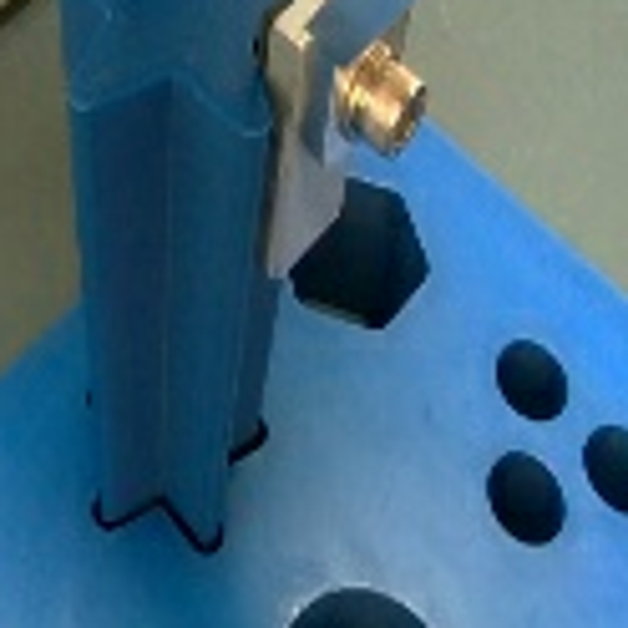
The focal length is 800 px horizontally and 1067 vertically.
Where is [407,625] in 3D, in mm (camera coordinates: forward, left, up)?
(193, -21, -55)

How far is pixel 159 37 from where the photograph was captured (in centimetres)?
11.9

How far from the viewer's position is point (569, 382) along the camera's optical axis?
22.3cm

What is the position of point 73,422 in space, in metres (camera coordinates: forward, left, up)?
(0.195, 0.061, -0.021)

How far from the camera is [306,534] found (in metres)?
0.192

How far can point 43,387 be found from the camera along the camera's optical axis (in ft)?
0.651

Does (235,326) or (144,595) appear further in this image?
(144,595)

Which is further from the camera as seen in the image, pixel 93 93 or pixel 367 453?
pixel 367 453

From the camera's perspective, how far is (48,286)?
0.270m

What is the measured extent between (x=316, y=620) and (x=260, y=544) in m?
0.021

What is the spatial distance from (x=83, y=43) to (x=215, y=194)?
31 mm

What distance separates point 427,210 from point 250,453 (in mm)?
81

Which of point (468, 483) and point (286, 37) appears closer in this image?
point (286, 37)

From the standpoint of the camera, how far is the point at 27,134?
299 millimetres

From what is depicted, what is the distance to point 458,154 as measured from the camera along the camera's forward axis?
0.254 m

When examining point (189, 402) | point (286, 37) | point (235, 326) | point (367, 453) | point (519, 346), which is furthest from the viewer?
point (519, 346)

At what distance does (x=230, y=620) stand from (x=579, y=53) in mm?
259

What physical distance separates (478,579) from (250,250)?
0.099 metres

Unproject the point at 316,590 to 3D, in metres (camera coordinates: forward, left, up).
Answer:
(0.187, 0.000, -0.048)

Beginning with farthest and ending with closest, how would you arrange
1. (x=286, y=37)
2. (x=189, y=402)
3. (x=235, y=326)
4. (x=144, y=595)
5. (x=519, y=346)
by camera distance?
(x=519, y=346)
(x=144, y=595)
(x=189, y=402)
(x=235, y=326)
(x=286, y=37)

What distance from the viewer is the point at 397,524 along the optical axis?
19.7 cm

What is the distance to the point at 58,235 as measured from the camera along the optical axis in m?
0.280

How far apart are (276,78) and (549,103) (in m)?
0.255
